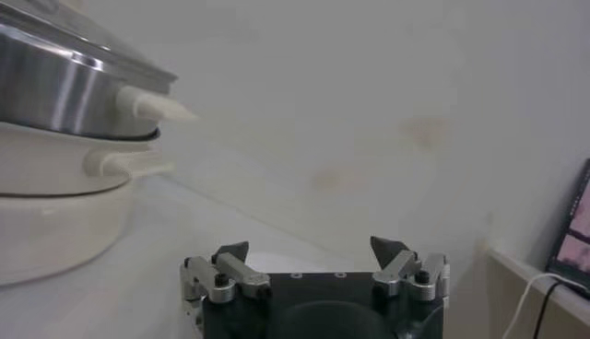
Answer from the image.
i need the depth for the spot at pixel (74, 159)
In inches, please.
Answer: approx. 9.5 inches
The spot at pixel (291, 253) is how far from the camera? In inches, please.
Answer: approx. 22.2 inches
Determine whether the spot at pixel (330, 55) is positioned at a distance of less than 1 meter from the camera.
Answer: yes
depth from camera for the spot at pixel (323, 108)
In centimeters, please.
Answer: approx. 62.1 centimeters
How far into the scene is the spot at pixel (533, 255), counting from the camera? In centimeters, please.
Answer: approx. 65.5 centimeters
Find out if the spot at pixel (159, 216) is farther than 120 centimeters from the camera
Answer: no
